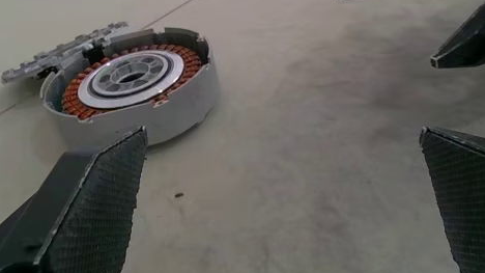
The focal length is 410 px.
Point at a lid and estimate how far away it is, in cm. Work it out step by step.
Pixel: (46, 61)
Edges: (2, 82), (127, 26)
Size in pixels = sqrt((127 - 2)^2 + (82 - 26)^2) = 137 px
Physical size: about 9.1 cm
Depth = focal length * physical size / size in pixels = 410 * 9.1 / 137 = 27.2 cm
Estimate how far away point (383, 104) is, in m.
0.197
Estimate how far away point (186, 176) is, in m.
0.178
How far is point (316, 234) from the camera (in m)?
0.143
